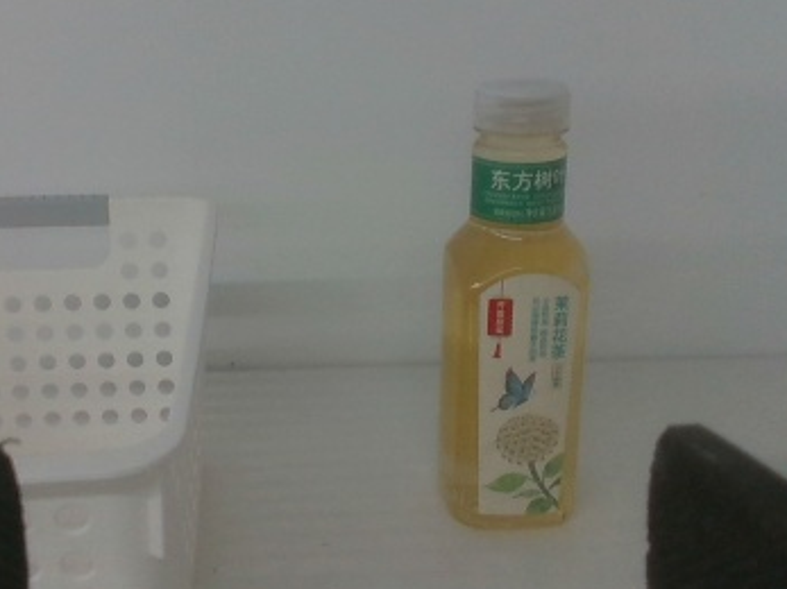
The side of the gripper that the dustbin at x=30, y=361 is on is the left.
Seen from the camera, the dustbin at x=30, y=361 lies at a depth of 52.5 centimetres.
